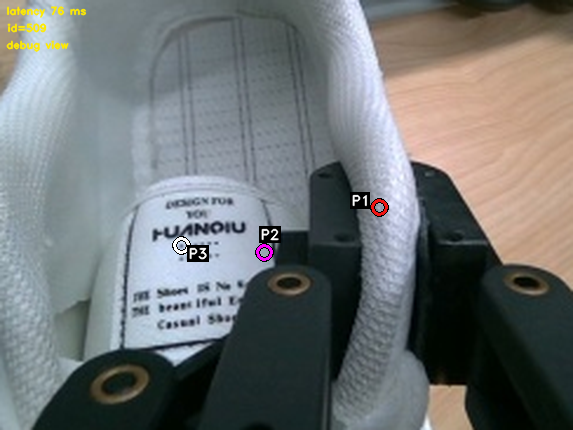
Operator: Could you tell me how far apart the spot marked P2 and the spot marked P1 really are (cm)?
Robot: 4.4 centimetres.
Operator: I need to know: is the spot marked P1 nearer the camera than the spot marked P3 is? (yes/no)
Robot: Yes.
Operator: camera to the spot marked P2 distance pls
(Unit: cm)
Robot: 12.2 centimetres.
